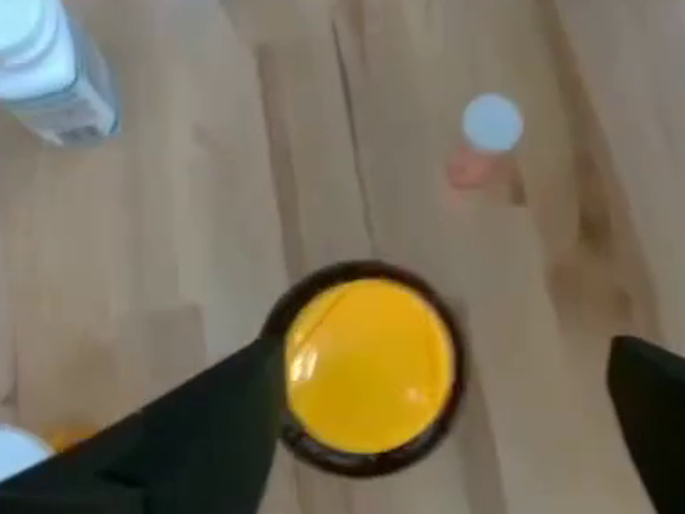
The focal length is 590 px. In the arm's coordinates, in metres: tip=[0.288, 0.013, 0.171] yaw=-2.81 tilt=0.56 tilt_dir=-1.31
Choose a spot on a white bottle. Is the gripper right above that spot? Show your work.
White bottle: pixel (2, 18)
Where the gripper would land: (434, 375)
Gap right in the picture ~ -0.160 m
Gap up in the picture ~ 0.132 m
Picture right, in the arm's axes = (cos(yaw), sin(yaw)) = (cos(-2.81), sin(-2.81)) = (-0.946, -0.326)
Picture up, in the arm's axes = (-sin(yaw), cos(yaw)) = (0.326, -0.946)
Move = gap right * picture right + gap up * picture up = -0.160 * (-0.946, -0.326) + 0.132 * (0.326, -0.946) = (0.194, -0.073) m
New position = tip + move = (0.288, 0.013) + (0.194, -0.073) = (0.482, -0.060) m
Length of the move = sqrt(0.194**2 + (-0.073)**2) = 0.207 m
Lined up (within 0.02 m)? 0.207 >= 0.02, so no
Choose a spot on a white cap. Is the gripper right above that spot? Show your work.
White cap: pixel (491, 119)
Where the gripper would land: (434, 375)
Gap right in the picture ~ 0.032 m
Gap up in the picture ~ 0.112 m
Picture right, in the arm's axes = (cos(yaw), sin(yaw)) = (cos(-2.81), sin(-2.81)) = (-0.946, -0.326)
Picture up, in the arm's axes = (-sin(yaw), cos(yaw)) = (0.326, -0.946)
Move = gap right * picture right + gap up * picture up = 0.032 * (-0.946, -0.326) + 0.112 * (0.326, -0.946) = (0.006, -0.116) m
New position = tip + move = (0.288, 0.013) + (0.006, -0.116) = (0.294, -0.103) m
Length of the move = sqrt(0.006**2 + (-0.116)**2) = 0.116 m
Lined up (within 0.02 m)? 0.116 >= 0.02, so no
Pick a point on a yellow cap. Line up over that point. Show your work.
Yellow cap: pixel (366, 338)
Where the gripper would land: (434, 375)
Gap right in the picture ~ -0.019 m
Gap up in the picture ~ 0.010 m
Picture right, in the arm's axes = (cos(yaw), sin(yaw)) = (cos(-2.81), sin(-2.81)) = (-0.946, -0.326)
Picture up, in the arm's axes = (-sin(yaw), cos(yaw)) = (0.326, -0.946)
Move = gap right * picture right + gap up * picture up = -0.019 * (-0.946, -0.326) + 0.010 * (0.326, -0.946) = (0.021, -0.003) m
New position = tip + move = (0.288, 0.013) + (0.021, -0.003) = (0.309, 0.010) m
Length of the move = sqrt(0.021**2 + (-0.003)**2) = 0.021 m
Lined up before moving (within 0.02 m)? 0.021 >= 0.02, so no
